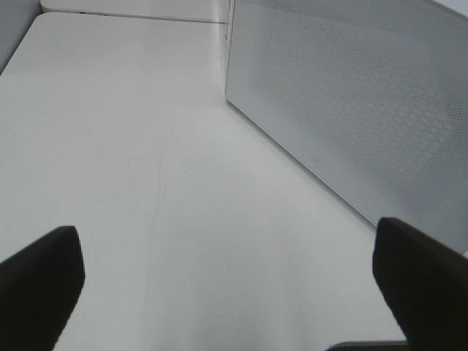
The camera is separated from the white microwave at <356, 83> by 14.1 in.
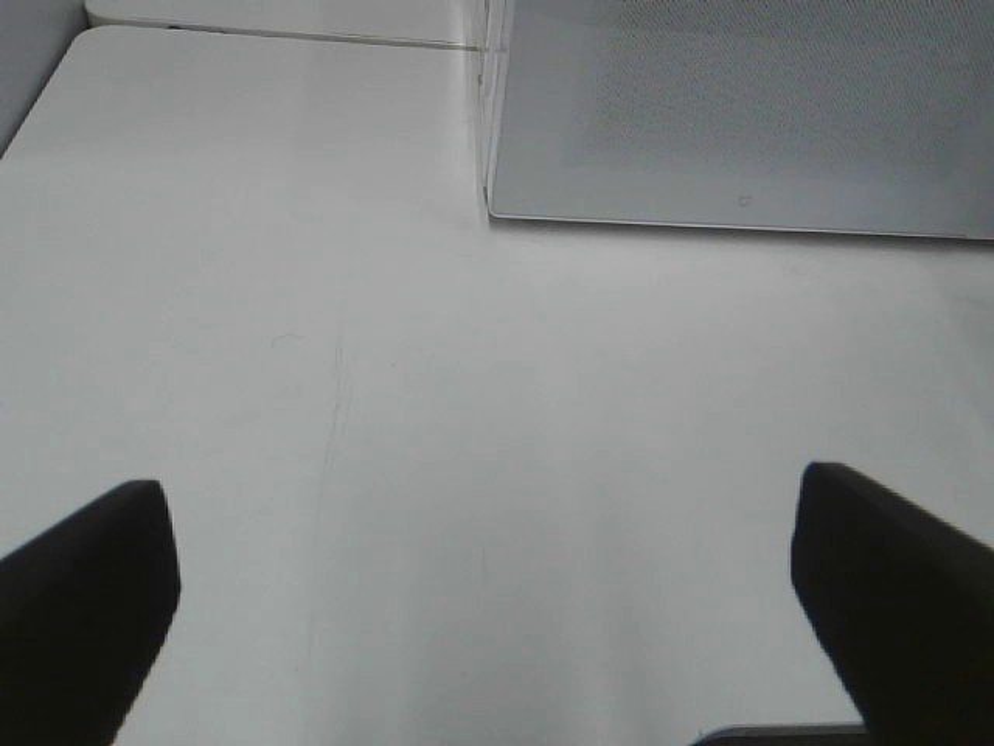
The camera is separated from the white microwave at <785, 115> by 18.8 in.
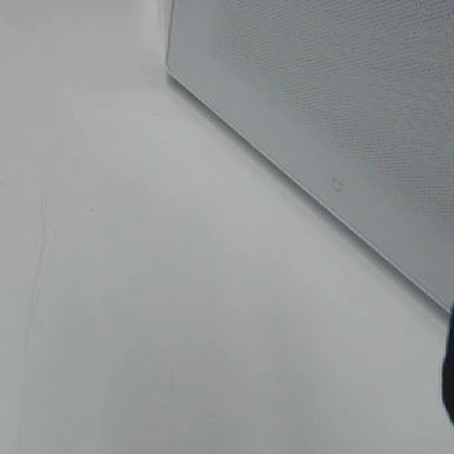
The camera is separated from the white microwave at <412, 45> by 14.1 in.
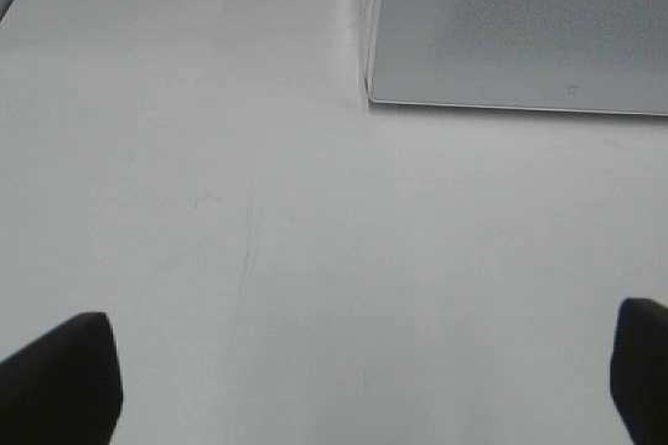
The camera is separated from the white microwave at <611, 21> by 18.8 in.
